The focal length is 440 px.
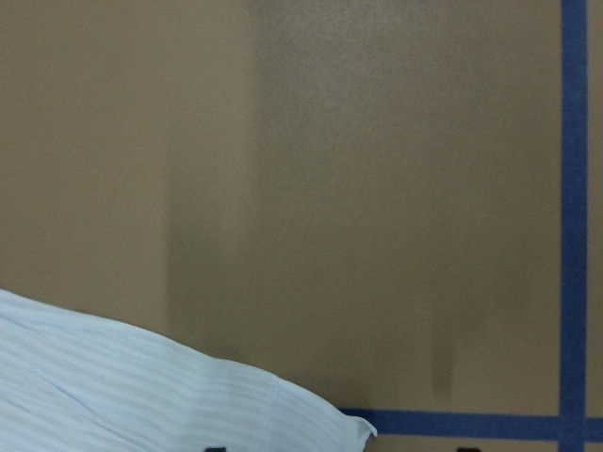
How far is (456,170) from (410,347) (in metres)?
0.074

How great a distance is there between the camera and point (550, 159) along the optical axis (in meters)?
0.173

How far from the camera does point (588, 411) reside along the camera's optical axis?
0.170 m

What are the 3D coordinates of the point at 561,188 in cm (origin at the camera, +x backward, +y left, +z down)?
(-17.2, -10.2, -1.4)

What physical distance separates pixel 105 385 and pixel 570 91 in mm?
226

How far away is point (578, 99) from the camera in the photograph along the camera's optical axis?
0.565 feet

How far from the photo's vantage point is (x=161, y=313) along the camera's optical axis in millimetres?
185

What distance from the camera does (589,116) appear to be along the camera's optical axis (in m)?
0.172

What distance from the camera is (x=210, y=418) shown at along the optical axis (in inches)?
7.12

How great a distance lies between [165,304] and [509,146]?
15.6cm

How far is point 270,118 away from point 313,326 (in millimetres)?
88

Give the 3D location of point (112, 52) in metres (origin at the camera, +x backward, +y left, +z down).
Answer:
(-0.189, 0.083, -0.075)

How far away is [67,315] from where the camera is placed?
18.8 cm

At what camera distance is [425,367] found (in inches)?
6.91

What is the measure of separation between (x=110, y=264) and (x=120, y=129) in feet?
0.191

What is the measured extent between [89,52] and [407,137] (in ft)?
0.465

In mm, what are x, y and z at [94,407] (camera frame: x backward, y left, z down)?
(-185, 89, 78)

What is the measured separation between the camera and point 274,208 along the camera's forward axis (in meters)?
0.182
